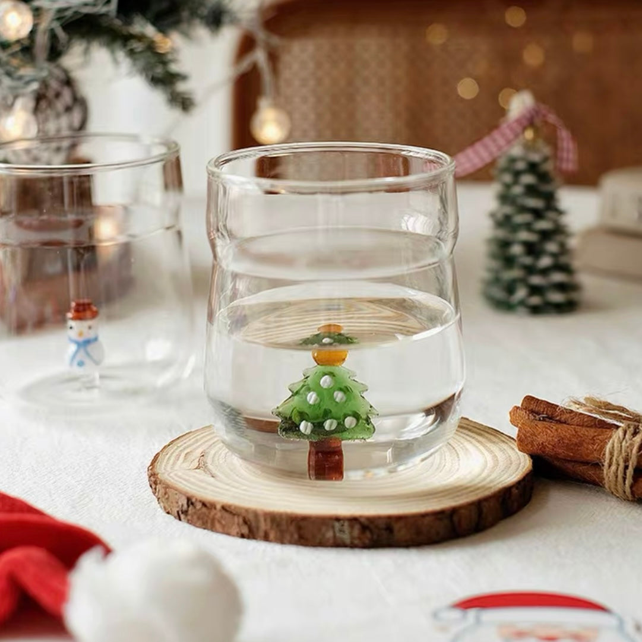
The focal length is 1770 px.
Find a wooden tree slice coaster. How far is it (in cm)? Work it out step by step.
Pixel: (347, 505)
Opposite edges: (154, 492), (530, 492)
Size in the image = 530 - 154 = 376 px
Actual size: about 12.2 cm
Distance = focal length * actual size / size in the image = 1770 * 12.2 / 376 = 57.4 cm
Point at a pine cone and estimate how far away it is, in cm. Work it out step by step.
Pixel: (54, 119)
Opposite edges: (38, 164), (68, 73)
Size in the image = sqrt((68 - 38)^2 + (164 - 73)^2) = 96 px
Actual size: about 4.3 cm
Distance = focal length * actual size / size in the image = 1770 * 4.3 / 96 = 79.3 cm
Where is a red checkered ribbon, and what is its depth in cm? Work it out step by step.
Pixel: (511, 135)
Opposite edges: (454, 157), (570, 132)
Size in the image = sqrt((570 - 454)^2 + (157 - 132)^2) = 119 px
Actual size: about 5.4 cm
Distance = focal length * actual size / size in the image = 1770 * 5.4 / 119 = 80.3 cm
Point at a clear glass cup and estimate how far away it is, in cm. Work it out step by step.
Pixel: (333, 307)
Opposite edges: (331, 142), (335, 478)
Size in the image = sqrt((335 - 331)^2 + (478 - 142)^2) = 336 px
Actual size: about 11.1 cm
Distance = focal length * actual size / size in the image = 1770 * 11.1 / 336 = 58.5 cm
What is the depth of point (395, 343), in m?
0.579
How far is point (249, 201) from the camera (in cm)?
57.6
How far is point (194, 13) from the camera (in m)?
0.825
